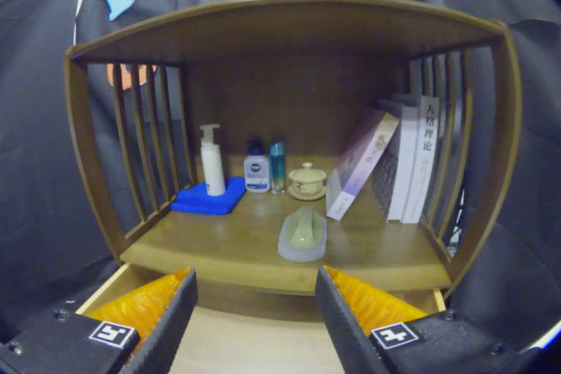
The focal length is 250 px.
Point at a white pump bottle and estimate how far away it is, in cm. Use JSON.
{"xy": [211, 160], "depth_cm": 55.0}
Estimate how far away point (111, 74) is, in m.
0.880
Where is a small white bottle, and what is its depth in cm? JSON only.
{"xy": [257, 170], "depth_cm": 58.4}
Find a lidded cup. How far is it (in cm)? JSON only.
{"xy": [307, 181], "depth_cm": 51.9}
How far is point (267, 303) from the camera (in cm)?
38.9
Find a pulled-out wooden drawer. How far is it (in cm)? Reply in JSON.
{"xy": [247, 356], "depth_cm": 27.4}
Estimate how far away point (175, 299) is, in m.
0.101
